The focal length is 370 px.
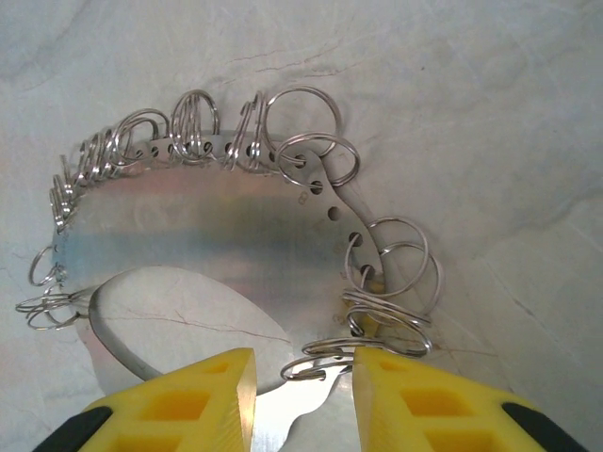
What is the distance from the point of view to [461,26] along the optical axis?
0.089 m

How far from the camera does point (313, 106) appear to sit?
0.111m

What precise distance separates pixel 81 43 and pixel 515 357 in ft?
0.696

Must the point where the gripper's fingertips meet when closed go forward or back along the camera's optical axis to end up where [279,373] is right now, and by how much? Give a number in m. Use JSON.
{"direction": "forward", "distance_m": 0.031}

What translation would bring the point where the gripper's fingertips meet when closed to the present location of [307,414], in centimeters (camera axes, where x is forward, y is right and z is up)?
(2.6, 0.2, -2.6)

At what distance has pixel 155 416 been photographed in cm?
6.9

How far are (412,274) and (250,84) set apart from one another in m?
0.080

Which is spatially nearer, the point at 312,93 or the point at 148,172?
the point at 312,93

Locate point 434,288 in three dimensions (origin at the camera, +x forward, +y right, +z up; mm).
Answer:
(96, 36, -16)

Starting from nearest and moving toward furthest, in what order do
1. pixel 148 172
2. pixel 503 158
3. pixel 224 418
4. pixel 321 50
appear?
pixel 224 418 → pixel 503 158 → pixel 321 50 → pixel 148 172

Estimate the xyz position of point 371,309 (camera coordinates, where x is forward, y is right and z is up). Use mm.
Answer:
(104, 21, -23)

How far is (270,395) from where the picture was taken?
12.6 centimetres

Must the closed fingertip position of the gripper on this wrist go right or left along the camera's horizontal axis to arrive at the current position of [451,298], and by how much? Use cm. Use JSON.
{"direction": "right", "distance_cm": 3.8}

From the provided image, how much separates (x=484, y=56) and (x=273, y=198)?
2.71 inches

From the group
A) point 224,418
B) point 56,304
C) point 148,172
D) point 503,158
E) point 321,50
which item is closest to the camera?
point 224,418

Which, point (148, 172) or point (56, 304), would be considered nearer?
point (148, 172)

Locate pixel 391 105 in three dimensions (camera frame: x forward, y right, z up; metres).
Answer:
(0.099, 0.025, 0.033)

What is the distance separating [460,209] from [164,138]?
11.1 cm

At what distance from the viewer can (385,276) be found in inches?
4.03

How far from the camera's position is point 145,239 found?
0.155 meters

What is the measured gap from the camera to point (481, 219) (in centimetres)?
8.9

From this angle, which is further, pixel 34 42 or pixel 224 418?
pixel 34 42

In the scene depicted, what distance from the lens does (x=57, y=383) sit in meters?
0.207

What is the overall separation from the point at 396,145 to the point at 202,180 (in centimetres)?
7.2

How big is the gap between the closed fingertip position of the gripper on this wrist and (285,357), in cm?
3.1

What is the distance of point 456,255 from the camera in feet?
0.304
